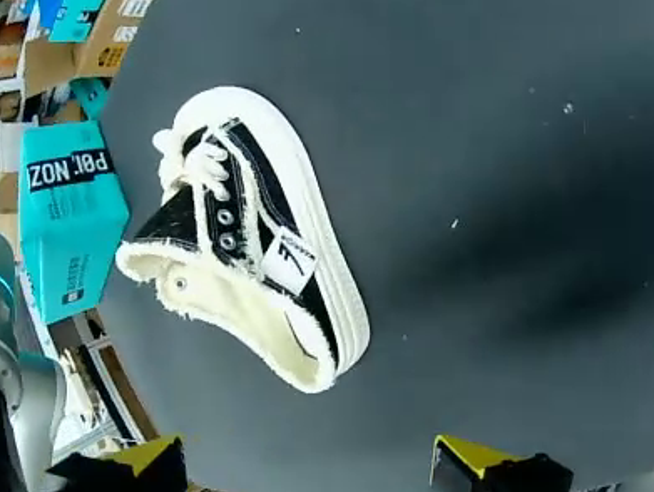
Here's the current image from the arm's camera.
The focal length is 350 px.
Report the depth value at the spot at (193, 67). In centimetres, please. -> 33.3 cm
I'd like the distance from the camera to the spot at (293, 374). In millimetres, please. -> 256 mm
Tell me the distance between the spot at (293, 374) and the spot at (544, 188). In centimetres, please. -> 21.9 cm
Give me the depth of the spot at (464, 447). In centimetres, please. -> 8.2 cm
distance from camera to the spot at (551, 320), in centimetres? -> 18.2 cm
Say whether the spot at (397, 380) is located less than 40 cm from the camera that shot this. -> yes
